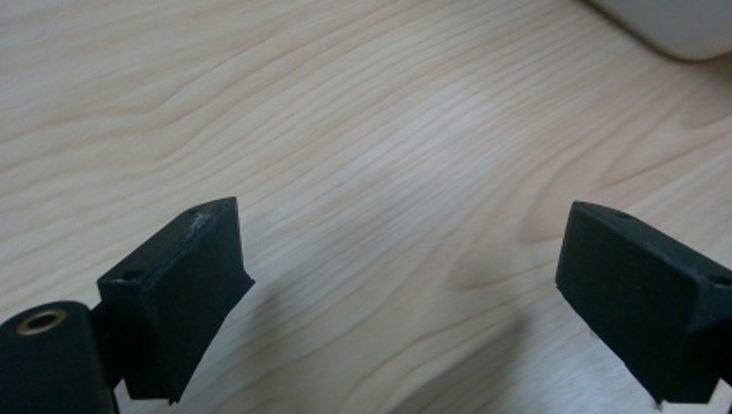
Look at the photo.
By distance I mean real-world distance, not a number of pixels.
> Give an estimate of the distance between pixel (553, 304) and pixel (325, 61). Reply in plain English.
Around 4.9 inches, point to point.
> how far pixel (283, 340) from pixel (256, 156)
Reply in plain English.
About 2.6 inches apart.
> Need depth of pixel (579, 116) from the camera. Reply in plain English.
Pixel (579, 116) sits about 5.7 inches away.
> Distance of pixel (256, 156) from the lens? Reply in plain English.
5.3 inches.
